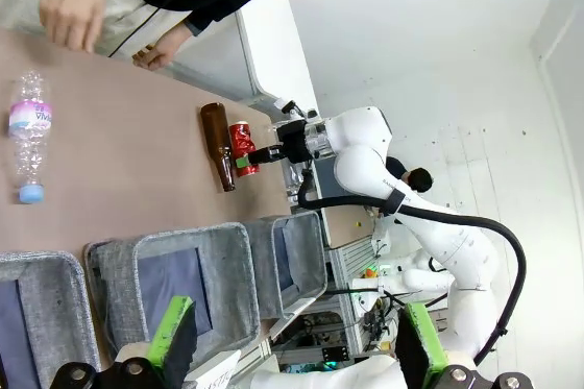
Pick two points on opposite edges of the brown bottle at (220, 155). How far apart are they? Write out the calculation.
Real span ~ 19.7 cm
Edge pixels: (210, 103), (228, 190)
Span in pixels = sqrt((228 - 210)**2 + (190 - 103)**2) = 89 px
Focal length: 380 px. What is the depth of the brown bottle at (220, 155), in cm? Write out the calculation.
Distance = focal length * real span / span in pixels = 380 * 19.7 / 89 = 84.1 cm
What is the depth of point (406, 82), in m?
3.452
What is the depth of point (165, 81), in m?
0.730
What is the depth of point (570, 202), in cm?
273.2
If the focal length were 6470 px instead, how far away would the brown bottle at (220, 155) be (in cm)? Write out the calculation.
Distance = focal length * real span / span in pixels = 6470 * 19.7 / 89 = 1432.1 cm
